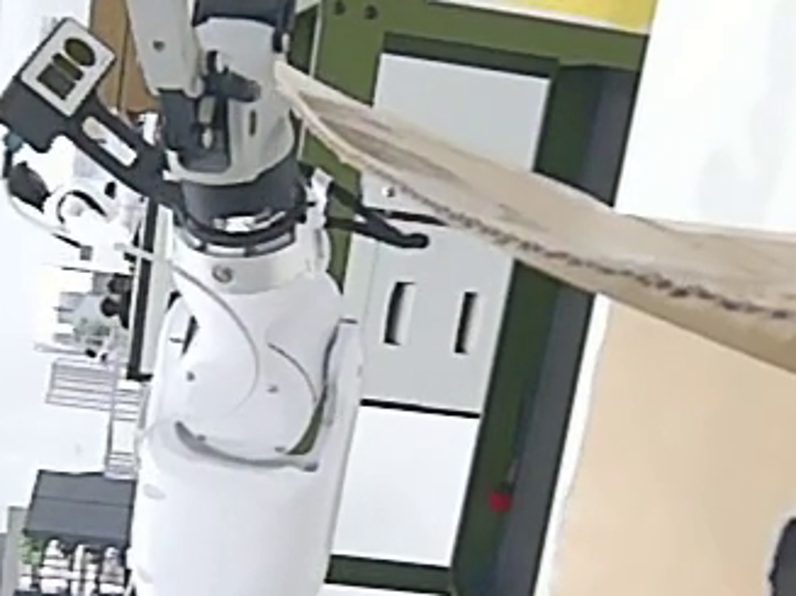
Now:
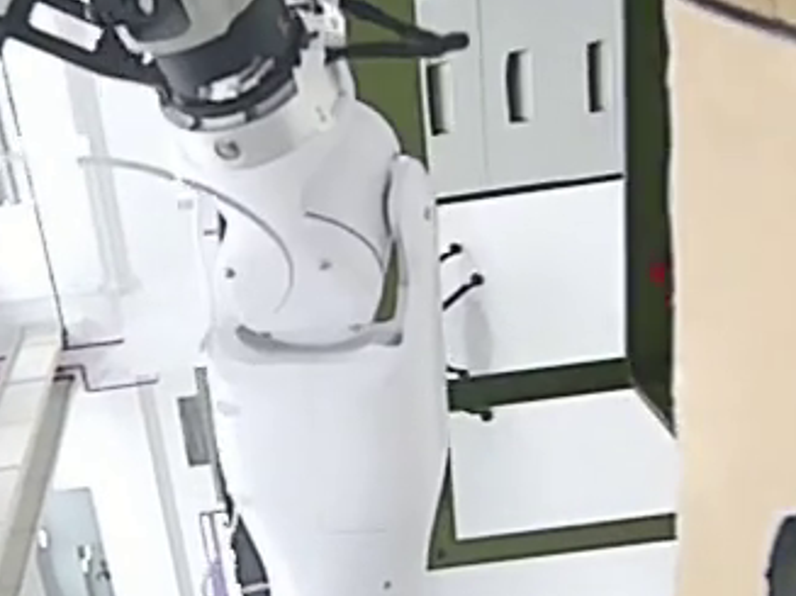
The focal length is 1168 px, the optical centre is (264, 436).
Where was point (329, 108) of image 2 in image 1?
[311, 264]
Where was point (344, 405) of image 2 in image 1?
[257, 510]
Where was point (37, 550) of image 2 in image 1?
out of view
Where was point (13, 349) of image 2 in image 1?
out of view
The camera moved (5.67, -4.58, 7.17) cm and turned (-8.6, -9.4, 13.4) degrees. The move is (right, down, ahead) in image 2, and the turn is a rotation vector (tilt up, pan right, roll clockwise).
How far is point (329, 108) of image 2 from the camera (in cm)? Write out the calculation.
Match in image 1: (311, 264)
Lens distortion: small
Corrected for the turn = (311, 264) rotated by (8.6, 9.4, -13.4) degrees = (445, 46)
Shift in x = 445 − 329 = 116 px
Pixels from centre = 445 − 264 = 181 px
Depth = (focal length × move right − pixels from centre × move ahead) ÷ shift = (1168 × 5.67 − 181 × 7.17) ÷ 116 = (6622.56 − 1297.77) ÷ 116 = 5324.79 ÷ 116 = 45.9 cm
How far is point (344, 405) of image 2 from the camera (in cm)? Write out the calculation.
Match in image 1: (257, 510)
Lens distortion: small
Corrected for the turn = (257, 510) rotated by (8.6, 9.4, -13.4) degrees = (446, 312)
Shift in x = 446 − 344 = 102 px
Pixels from centre = 446 − 264 = 182 px
Depth = (focal length × move right − pixels from centre × move ahead) ÷ shift = (1168 × 5.67 − 182 × 7.17) ÷ 102 = (6622.56 − 1304.94) ÷ 102 = 5317.62 ÷ 102 = 52.1 cm
